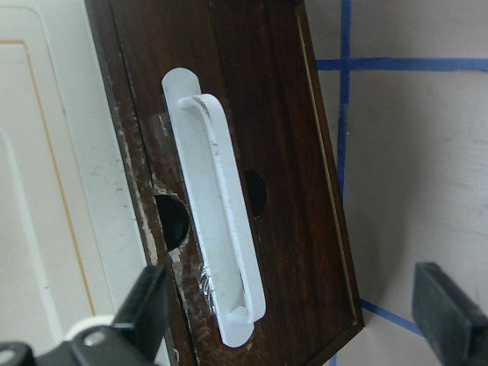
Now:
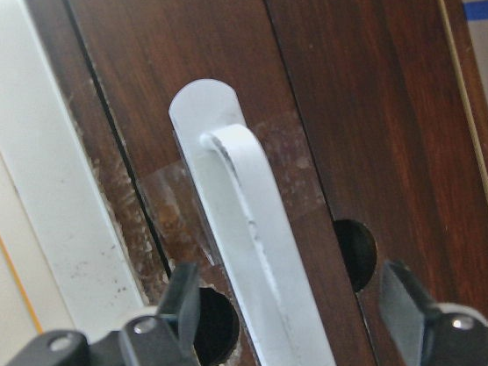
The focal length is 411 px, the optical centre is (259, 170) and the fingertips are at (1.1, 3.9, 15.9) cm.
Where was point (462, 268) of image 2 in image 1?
[312, 214]
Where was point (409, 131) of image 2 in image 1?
[286, 125]
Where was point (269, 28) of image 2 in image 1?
[217, 49]
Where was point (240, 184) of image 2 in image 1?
[211, 122]
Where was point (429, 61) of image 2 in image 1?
[298, 89]
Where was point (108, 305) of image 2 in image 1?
[110, 197]
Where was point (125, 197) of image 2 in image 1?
[133, 127]
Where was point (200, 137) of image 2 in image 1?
[179, 100]
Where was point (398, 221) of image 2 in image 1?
[279, 177]
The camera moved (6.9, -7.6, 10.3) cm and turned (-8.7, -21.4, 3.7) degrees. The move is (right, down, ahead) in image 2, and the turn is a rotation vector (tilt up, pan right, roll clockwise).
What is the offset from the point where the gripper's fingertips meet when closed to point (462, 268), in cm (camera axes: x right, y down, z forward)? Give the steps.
In image 1: (312, 214)
Lens distortion: small
Without the rotation = (312, 214) rotated by (8.7, 21.4, -3.7) degrees = (485, 143)
Shift in y = 143 - 268 = -125 px
Pixels from centre = 143 - 170 = -27 px
Depth = (focal length * move down - pixels from centre * move ahead) / shift = (411 * (-7.6) - (-27) * 10.3) / (-125) = (-3123.6 - (-278.1)) / (-125) = -2845.5 / (-125) = 22.8 cm
Right of the camera = (x - centre x) * depth / focal length = (462 - 259) * 22.8 / 411 = 11.3 cm
Down from the camera = (y - centre y) * depth / focal length = (268 - 170) * 22.8 / 411 = 5.4 cm
From the fingertips = (right, down, depth) - fingertips = (11.3, 5.4, 22.8) - (1.1, 3.9, 15.9) = (10.2, 1.5, 6.9) cm
Between the fingers? no
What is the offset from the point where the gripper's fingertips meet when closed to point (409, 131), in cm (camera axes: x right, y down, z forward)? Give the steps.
In image 1: (286, 125)
Lens distortion: small
Without the rotation = (286, 125) rotated by (8.7, 21.4, -3.7) degrees = (450, 44)
Shift in y = 44 - 131 = -87 px
Pixels from centre = 44 - 170 = -126 px
Depth = (focal length * move down - pixels from centre * move ahead) / shift = (411 * (-7.6) - (-126) * 10.3) / (-87) = (-3123.6 - (-1297.8)) / (-87) = -1825.8 / (-87) = 21.0 cm
Right of the camera = (x - centre x) * depth / focal length = (409 - 259) * 21.0 / 411 = 7.7 cm
Down from the camera = (y - centre y) * depth / focal length = (131 - 170) * 21.0 / 411 = -2.0 cm
From the fingertips = (right, down, depth) - fingertips = (7.7, -2.0, 21.0) - (1.1, 3.9, 15.9) = (6.6, -5.9, 5.1) cm
Between the fingers? no
